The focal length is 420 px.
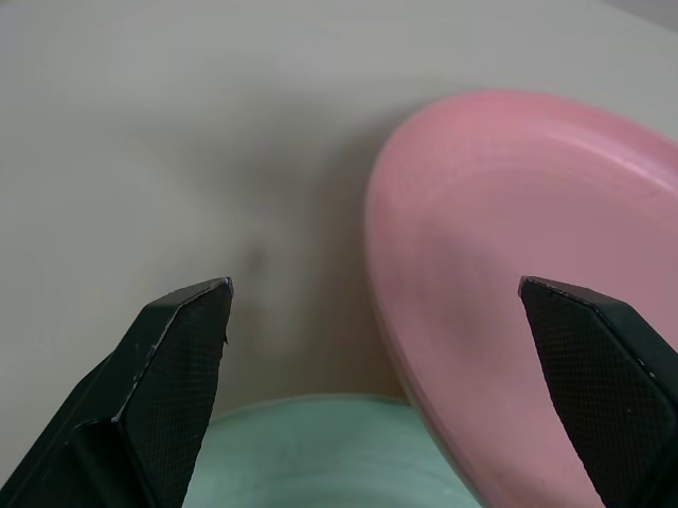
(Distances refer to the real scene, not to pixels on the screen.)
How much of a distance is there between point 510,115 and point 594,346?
5.64 inches

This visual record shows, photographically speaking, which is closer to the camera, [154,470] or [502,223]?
[154,470]

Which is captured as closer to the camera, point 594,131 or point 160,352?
point 160,352

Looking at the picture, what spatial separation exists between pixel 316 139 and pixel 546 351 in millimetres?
121

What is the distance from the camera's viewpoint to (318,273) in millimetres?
143

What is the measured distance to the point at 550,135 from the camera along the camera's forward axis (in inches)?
7.69

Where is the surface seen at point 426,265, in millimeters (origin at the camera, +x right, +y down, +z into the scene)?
(30, 3, 147)

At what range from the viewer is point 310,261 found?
5.73 inches

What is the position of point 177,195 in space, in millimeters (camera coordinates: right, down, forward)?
(-59, -22, 153)

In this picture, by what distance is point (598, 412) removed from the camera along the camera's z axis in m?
0.07

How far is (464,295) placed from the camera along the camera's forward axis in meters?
0.14

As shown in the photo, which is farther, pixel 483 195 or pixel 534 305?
pixel 483 195

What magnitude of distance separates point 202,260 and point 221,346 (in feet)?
0.18

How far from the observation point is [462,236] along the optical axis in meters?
0.16

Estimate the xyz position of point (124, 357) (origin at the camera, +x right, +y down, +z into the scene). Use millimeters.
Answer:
(-33, 16, 65)

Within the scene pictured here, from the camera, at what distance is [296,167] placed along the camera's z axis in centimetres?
16.7

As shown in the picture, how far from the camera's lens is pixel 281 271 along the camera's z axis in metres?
0.14

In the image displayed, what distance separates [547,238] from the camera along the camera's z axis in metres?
0.17

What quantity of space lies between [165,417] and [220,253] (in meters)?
0.08

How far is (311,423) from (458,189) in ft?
0.35

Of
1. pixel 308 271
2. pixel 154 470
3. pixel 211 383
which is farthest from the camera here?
pixel 308 271

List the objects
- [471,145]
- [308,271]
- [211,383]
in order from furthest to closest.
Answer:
[471,145]
[308,271]
[211,383]

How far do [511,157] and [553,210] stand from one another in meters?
0.03
